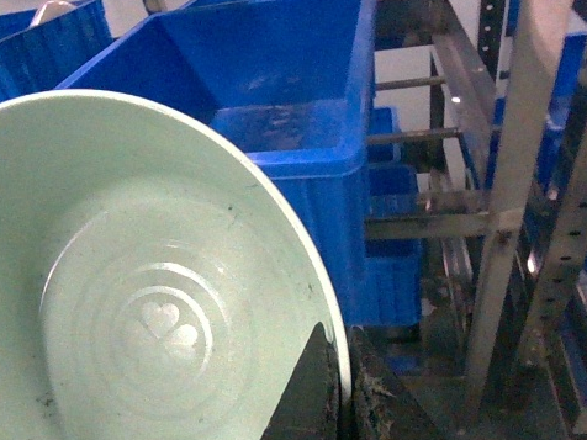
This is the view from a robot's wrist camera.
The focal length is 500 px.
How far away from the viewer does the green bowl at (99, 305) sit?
around 14.1 cm
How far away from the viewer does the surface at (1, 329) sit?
around 14.1 cm
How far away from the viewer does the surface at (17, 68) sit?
around 93.5 cm
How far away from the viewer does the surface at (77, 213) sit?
around 13.7 cm
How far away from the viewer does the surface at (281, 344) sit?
around 12.3 cm
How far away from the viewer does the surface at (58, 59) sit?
around 105.7 cm
